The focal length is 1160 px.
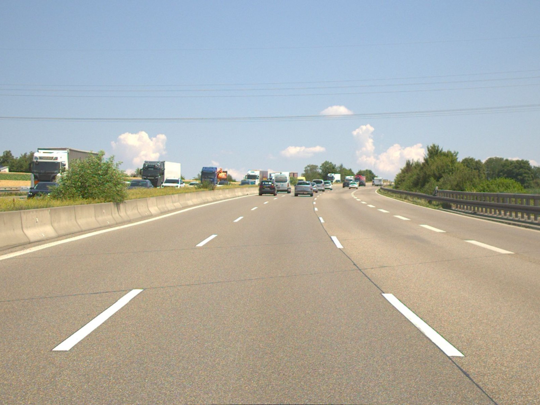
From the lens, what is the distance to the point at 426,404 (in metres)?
8.06

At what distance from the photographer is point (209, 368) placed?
9570 mm

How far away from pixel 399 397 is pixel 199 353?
257 cm

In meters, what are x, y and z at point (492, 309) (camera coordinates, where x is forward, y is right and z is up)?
(14.39, 2.78, -1.33)

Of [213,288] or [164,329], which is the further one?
[213,288]

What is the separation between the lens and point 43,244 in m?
27.5

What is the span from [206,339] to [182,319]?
1.66 m

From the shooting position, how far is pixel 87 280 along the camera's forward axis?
59.2 ft

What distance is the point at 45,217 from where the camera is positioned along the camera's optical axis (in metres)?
29.8

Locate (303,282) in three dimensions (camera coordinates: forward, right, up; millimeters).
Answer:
(18039, 522, -1249)

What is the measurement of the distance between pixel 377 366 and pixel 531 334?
2989mm

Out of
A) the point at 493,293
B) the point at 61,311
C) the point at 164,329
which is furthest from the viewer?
the point at 493,293

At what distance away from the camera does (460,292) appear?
16800mm

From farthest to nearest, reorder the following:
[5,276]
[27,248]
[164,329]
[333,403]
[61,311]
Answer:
1. [27,248]
2. [5,276]
3. [61,311]
4. [164,329]
5. [333,403]

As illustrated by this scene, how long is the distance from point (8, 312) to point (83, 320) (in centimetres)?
139

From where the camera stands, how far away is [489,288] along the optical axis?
1750 centimetres

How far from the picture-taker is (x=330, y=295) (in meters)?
16.0

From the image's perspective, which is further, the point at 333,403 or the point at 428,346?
the point at 428,346

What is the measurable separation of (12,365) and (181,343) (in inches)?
76.2

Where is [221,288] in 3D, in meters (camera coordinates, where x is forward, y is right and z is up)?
(17.06, -0.71, -1.25)

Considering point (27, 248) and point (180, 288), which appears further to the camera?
point (27, 248)

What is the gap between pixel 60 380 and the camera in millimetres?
8977

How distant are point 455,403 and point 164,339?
3.99m
